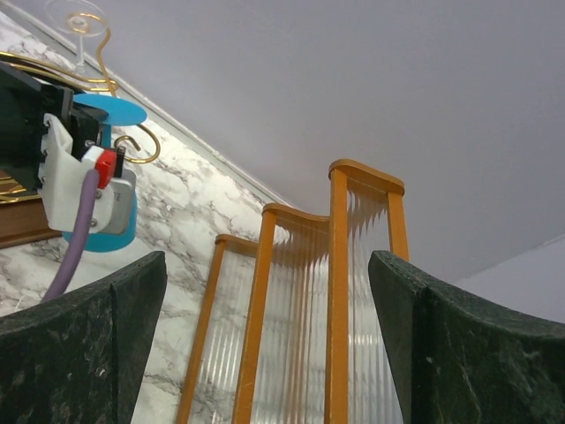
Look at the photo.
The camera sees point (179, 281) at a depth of 0.585 m.
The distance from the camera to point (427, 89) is 0.496 m.
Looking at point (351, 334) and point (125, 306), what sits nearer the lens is point (125, 306).
